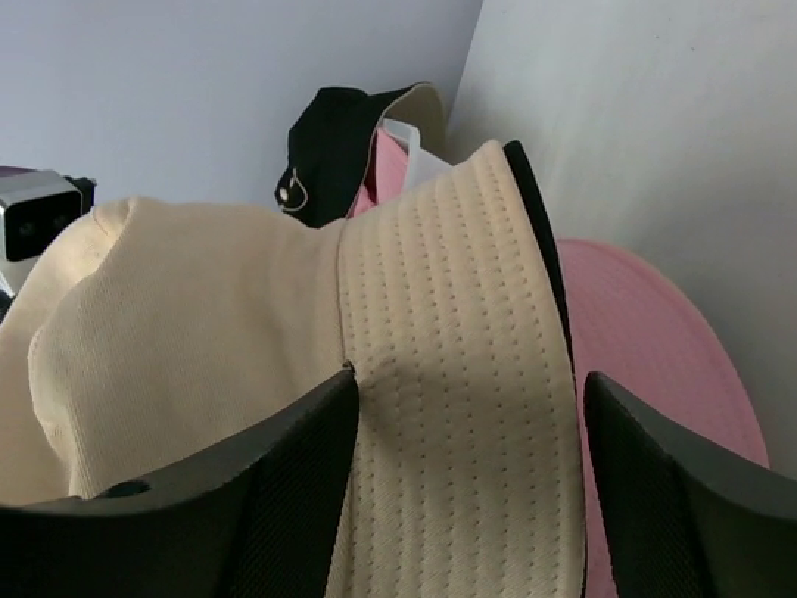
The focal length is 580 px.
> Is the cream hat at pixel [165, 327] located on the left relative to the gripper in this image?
Yes.
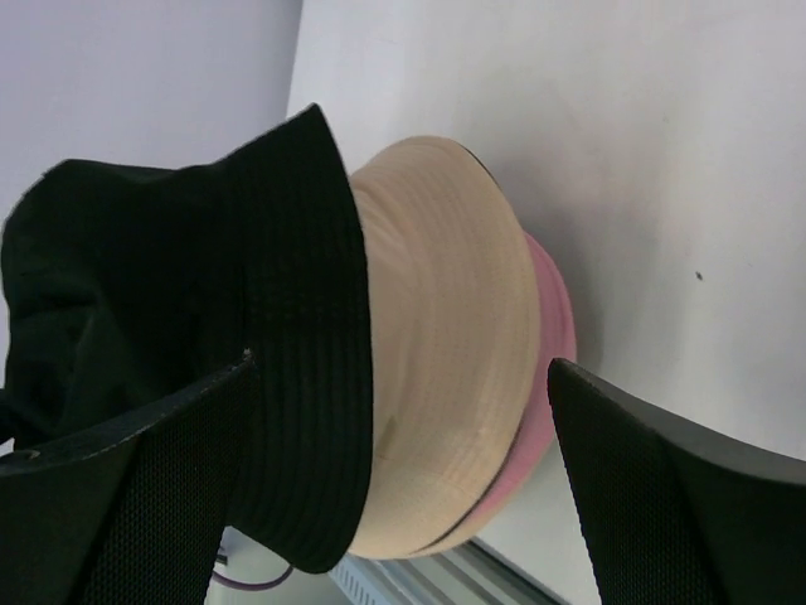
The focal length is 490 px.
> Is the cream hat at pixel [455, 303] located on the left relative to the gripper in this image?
No.
